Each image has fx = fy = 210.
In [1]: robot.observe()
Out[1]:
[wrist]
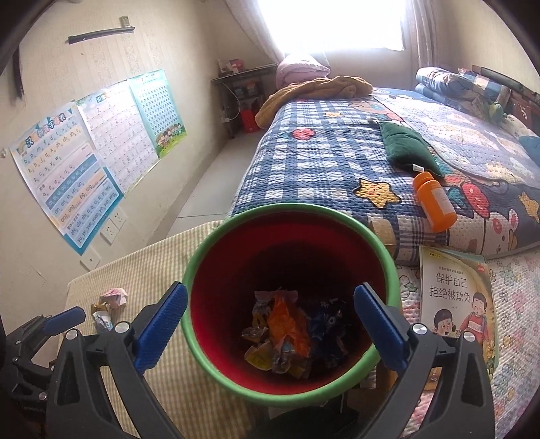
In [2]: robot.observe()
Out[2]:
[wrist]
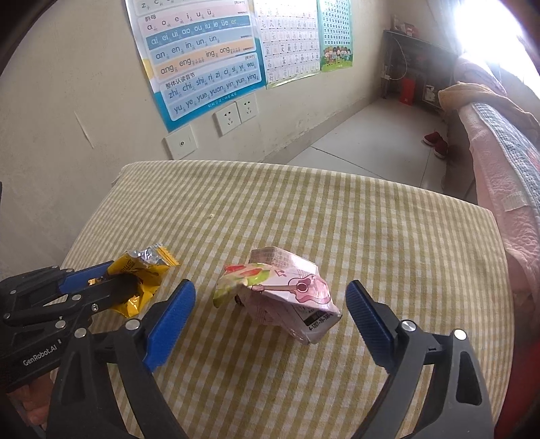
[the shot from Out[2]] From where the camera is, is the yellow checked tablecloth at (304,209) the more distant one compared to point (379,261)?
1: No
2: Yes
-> 2
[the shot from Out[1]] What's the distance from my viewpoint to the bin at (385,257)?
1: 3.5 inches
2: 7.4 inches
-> 2
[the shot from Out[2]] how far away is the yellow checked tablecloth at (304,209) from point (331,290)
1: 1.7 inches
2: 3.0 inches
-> 2
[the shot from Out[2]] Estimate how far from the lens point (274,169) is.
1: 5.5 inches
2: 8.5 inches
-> 2
